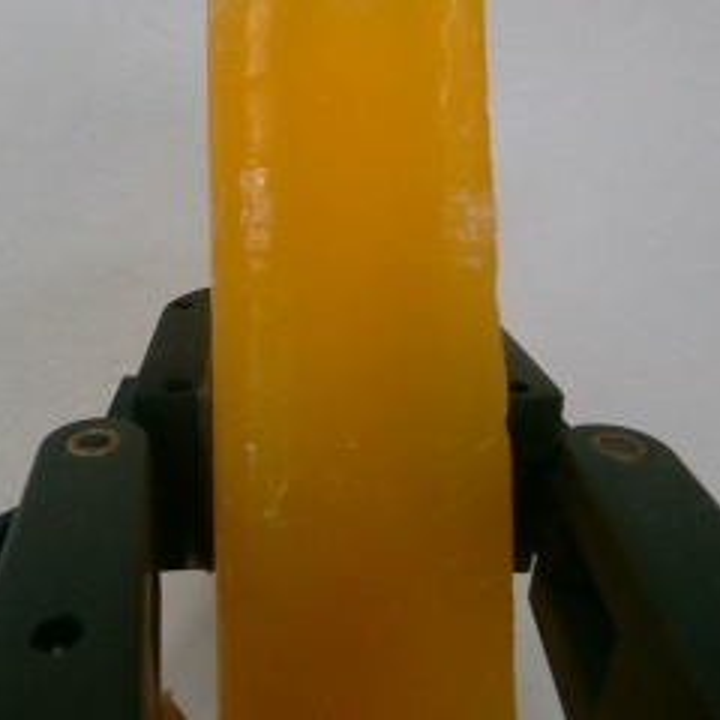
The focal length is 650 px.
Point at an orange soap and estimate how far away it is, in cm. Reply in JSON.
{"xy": [361, 442], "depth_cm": 7.4}
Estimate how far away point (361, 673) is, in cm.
7.3
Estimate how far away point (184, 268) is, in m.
0.17
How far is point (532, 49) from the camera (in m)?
0.18
